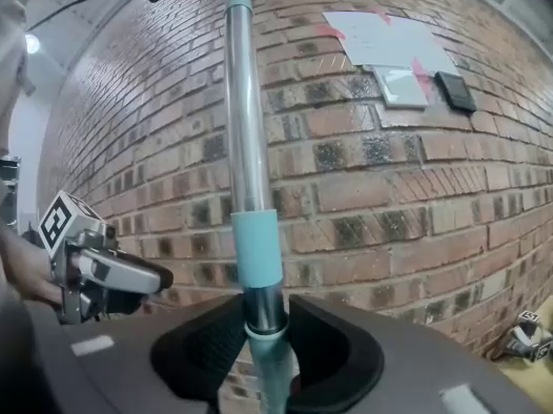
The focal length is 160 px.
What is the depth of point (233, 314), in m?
0.081
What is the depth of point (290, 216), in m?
0.250
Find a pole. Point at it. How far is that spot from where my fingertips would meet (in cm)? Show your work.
Where the fingertips would meet: pixel (260, 293), depth ≈ 10.7 cm
Pole: pixel (253, 216), depth ≈ 8.3 cm
Forward = object depth − fingertip depth = 8.3 − 10.7 = -2.4 cm
Right of the fingertips ≈ -0.2 cm
Down from the fingertips ≈ -5.4 cm
Straight-line distance = √(forward² + right² + down²) = √((-2.4)² + (-0.2)² + (-5.4)²) = 5.9 cm
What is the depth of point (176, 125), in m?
0.296
